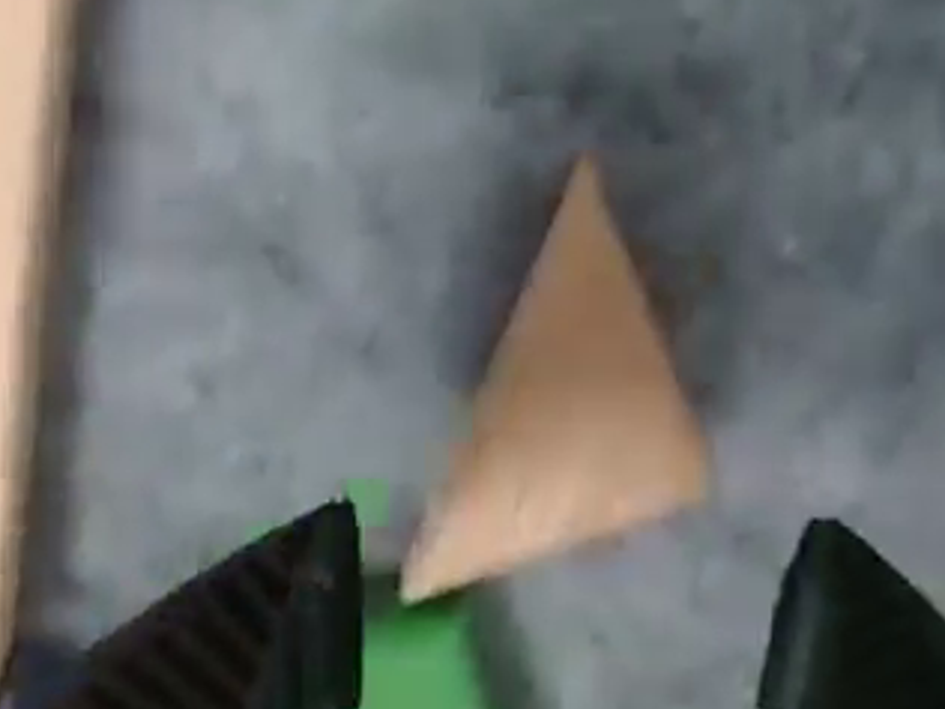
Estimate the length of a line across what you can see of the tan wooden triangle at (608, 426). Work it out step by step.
True size ~ 2.3 cm
Opposite edges: (486, 373), (706, 469)
Apparent size = sqrt((706 - 486)**2 + (469 - 373)**2) = 240 px
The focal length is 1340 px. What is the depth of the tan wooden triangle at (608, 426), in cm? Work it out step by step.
Distance = focal length * true size / apparent size = 1340 * 2.3 / 240 = 12.8 cm
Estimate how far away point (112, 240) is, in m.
0.132
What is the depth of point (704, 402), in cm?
13.6
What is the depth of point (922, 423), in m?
0.136
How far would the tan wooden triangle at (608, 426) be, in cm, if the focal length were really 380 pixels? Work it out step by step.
Distance = focal length * true size / apparent size = 380 * 2.3 / 240 = 3.6 cm
